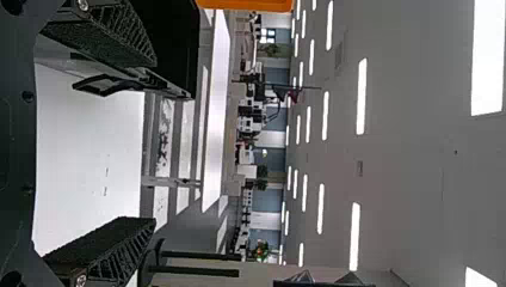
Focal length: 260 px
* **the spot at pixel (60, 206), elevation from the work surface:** 0.0 in
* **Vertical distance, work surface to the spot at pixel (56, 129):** 0.0 in
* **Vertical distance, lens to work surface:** 10.7 in
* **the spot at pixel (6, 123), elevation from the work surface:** 6.4 in
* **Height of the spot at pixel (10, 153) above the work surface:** 6.4 in
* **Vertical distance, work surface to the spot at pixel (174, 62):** 4.0 in
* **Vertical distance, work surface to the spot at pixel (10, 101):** 6.4 in
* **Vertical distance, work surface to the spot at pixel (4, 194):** 6.4 in
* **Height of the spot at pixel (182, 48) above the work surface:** 4.5 in
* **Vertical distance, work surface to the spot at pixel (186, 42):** 4.7 in
